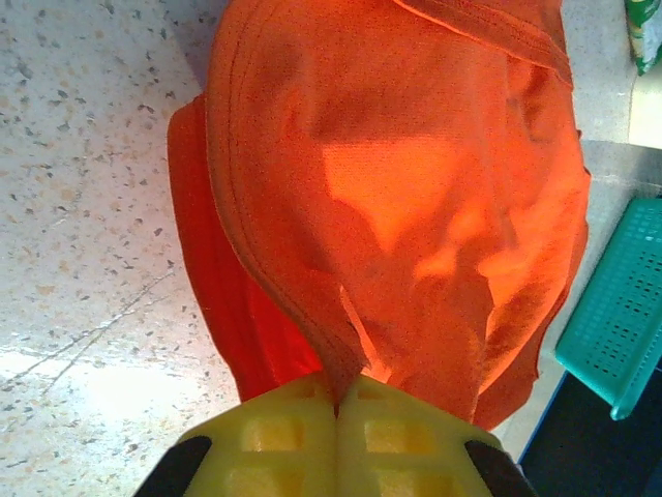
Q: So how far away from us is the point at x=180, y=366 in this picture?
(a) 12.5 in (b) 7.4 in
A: (b) 7.4 in
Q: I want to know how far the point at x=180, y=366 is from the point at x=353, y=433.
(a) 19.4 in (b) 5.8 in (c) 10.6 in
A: (b) 5.8 in
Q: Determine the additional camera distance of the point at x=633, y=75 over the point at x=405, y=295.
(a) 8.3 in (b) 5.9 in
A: (a) 8.3 in
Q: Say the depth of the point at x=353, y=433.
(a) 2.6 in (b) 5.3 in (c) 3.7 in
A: (a) 2.6 in
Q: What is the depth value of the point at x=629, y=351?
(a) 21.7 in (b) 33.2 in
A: (a) 21.7 in
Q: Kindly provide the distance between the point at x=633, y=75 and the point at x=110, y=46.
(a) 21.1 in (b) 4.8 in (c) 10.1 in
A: (a) 21.1 in
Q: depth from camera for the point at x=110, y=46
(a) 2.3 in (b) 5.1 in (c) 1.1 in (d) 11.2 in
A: (b) 5.1 in
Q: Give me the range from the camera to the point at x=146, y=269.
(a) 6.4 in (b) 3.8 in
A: (a) 6.4 in
